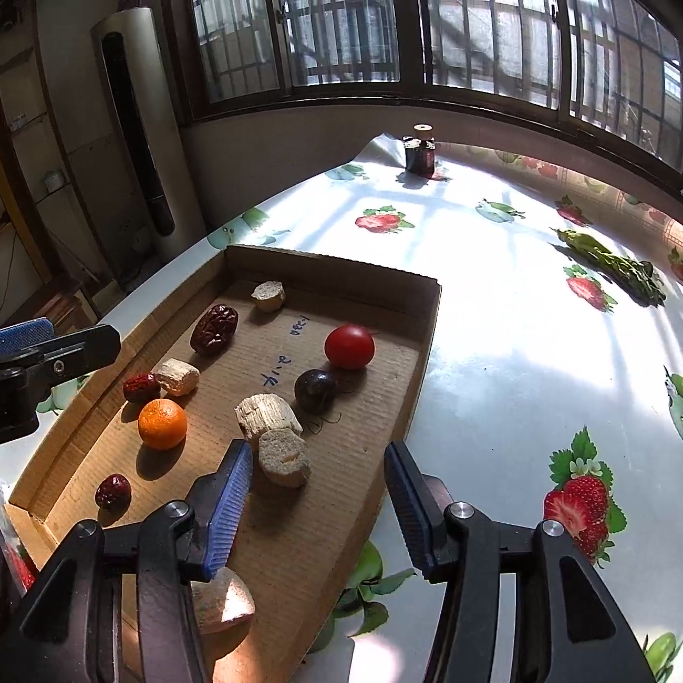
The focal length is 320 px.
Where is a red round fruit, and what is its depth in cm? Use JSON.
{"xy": [348, 347], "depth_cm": 19.9}
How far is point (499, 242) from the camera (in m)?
0.316
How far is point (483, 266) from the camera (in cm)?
28.5
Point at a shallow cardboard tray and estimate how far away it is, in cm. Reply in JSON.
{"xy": [299, 541], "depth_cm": 14.6}
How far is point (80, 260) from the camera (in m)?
1.426
